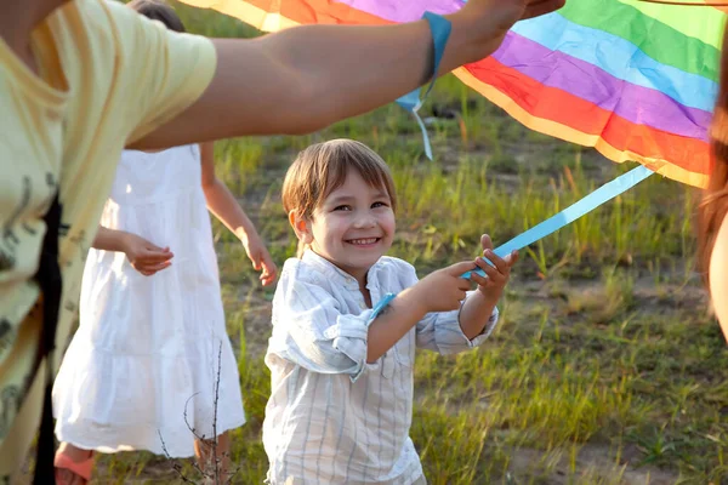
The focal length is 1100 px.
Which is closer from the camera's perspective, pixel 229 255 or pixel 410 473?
pixel 410 473

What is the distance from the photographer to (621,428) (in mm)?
3676

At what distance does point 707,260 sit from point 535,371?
2.07 metres

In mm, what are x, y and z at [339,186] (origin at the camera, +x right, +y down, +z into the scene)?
(-57, -129, 2508)

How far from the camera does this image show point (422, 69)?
165 centimetres

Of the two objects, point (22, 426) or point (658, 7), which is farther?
point (658, 7)

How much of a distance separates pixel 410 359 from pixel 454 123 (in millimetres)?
4196

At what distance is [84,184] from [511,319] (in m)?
3.23

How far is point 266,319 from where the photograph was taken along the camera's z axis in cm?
451

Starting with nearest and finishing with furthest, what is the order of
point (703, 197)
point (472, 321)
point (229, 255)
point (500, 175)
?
point (703, 197) < point (472, 321) < point (229, 255) < point (500, 175)

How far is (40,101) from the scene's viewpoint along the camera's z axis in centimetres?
125

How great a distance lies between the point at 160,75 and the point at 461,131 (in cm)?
511

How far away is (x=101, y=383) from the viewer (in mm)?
3244

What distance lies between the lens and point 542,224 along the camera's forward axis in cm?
223

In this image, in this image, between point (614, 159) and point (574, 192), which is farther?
point (574, 192)

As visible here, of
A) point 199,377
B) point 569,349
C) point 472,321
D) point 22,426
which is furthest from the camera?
point 569,349

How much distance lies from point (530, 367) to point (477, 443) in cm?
68

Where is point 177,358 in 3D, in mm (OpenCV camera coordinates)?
(-556, 346, 3270)

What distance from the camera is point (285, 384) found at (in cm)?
248

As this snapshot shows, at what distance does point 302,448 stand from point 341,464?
9 cm

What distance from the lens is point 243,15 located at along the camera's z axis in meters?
2.50

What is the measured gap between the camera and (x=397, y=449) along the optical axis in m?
2.50

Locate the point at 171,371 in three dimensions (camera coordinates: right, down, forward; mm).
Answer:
(-572, 384, 3258)
